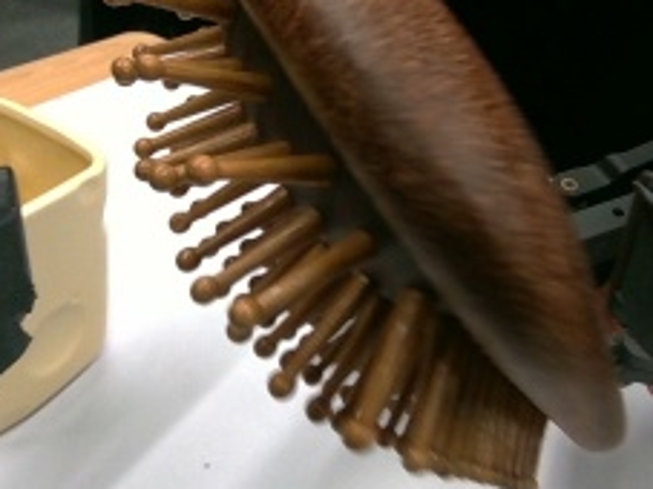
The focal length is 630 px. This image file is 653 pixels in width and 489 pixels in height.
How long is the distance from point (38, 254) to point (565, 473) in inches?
10.00

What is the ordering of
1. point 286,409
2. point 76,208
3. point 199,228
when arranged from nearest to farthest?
point 76,208 < point 286,409 < point 199,228

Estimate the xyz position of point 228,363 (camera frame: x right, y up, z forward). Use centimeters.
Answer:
(-4.9, -5.9, 31.1)

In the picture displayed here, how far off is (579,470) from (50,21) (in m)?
2.286

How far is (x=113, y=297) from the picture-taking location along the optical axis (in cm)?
32.9

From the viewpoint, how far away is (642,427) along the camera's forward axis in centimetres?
34.1

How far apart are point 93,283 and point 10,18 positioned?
2229mm

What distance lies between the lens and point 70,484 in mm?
246

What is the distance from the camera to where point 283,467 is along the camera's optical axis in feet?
0.900

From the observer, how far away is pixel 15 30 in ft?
6.549

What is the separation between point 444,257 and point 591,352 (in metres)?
0.024

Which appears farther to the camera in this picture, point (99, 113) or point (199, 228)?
point (99, 113)

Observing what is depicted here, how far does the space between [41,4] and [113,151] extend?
2157 millimetres

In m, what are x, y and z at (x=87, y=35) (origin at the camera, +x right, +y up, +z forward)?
(-0.569, 0.496, 1.424)

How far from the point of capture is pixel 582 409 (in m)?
0.095

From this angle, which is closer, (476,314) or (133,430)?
(476,314)

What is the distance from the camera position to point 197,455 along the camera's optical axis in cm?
26.9

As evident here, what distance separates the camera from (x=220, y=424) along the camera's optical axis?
28.4 cm

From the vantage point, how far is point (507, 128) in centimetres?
8.8

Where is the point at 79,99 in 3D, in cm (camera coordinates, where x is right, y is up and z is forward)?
(-19.9, 11.7, 48.3)

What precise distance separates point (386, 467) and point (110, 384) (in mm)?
132

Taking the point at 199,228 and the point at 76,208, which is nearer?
the point at 76,208

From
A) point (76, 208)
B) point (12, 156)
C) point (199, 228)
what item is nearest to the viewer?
point (76, 208)
